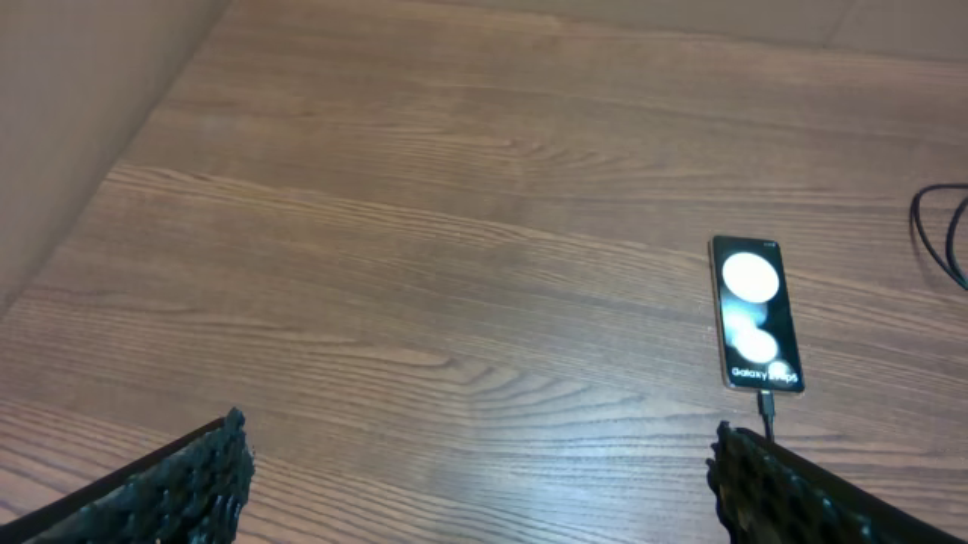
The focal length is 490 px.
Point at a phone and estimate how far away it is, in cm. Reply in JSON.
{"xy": [753, 318], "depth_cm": 48.4}
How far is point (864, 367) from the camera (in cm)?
46.1
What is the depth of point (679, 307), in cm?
49.3
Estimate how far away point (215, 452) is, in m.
0.085
